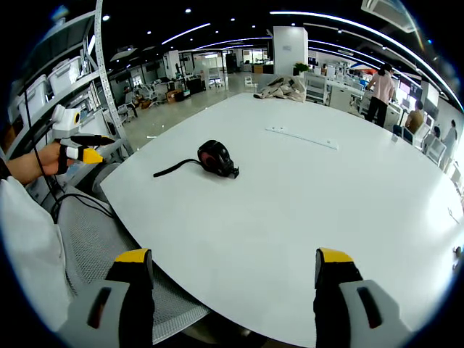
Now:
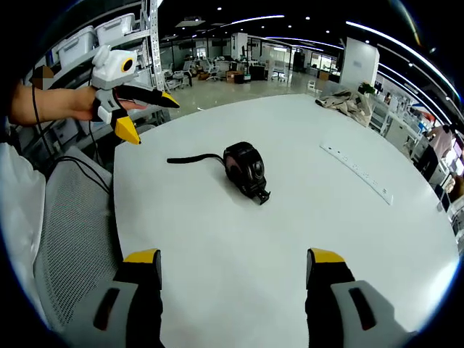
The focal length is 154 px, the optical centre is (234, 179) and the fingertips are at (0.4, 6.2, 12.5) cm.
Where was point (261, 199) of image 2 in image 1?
[234, 173]
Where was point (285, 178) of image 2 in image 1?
[246, 158]
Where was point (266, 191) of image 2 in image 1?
[235, 167]
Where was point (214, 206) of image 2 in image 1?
[200, 193]
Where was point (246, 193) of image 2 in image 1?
[222, 174]
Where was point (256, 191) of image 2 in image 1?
[229, 170]
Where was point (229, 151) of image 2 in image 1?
[202, 148]
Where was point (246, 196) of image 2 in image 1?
[222, 176]
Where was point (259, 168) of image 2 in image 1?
[225, 153]
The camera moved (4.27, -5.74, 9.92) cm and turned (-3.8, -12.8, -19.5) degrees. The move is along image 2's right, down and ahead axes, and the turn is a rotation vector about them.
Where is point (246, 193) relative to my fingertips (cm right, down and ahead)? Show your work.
Match in image 1: (222, 174)
Lens distortion: small
Without the rotation = (222, 174) rotated by (3.8, 12.8, 19.5) degrees = (260, 166)
Parallax in y = 166 - 193 = -27 px
Pixels from centre = 166 - 179 = -13 px
Depth = (focal length * move down - pixels from centre * move ahead) / parallax = (154 * (-5.74) - (-13) * 9.92) / (-27) = (-883.96 - (-128.96)) / (-27) = -755 / (-27) = 28.0 cm
Right of the camera = (x - centre x) * depth / focal length = (246 - 234) * 28.0 / 154 = 2.2 cm
Down from the camera = (y - centre y) * depth / focal length = (193 - 179) * 28.0 / 154 = 2.5 cm
From the fingertips = (right, down, depth) - fingertips = (2.2, 2.5, 28.0) - (0.4, 6.2, 12.5) = (1.8, -3.7, 15.5) cm
Between the fingers? no
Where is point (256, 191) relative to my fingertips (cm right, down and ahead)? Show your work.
Match in image 1: (229, 170)
Lens distortion: small
Without the rotation = (229, 170) rotated by (3.8, 12.8, 19.5) degrees = (268, 164)
Parallax in y = 164 - 191 = -27 px
Pixels from centre = 164 - 179 = -15 px
Depth = (focal length * move down - pixels from centre * move ahead) / parallax = (154 * (-5.74) - (-15) * 9.92) / (-27) = (-883.96 - (-148.8)) / (-27) = -735.16 / (-27) = 27.2 cm
Right of the camera = (x - centre x) * depth / focal length = (256 - 234) * 27.2 / 154 = 3.9 cm
Down from the camera = (y - centre y) * depth / focal length = (191 - 179) * 27.2 / 154 = 2.1 cm
From the fingertips = (right, down, depth) - fingertips = (3.9, 2.1, 27.2) - (0.4, 6.2, 12.5) = (3.5, -4.1, 14.7) cm
Between the fingers? no
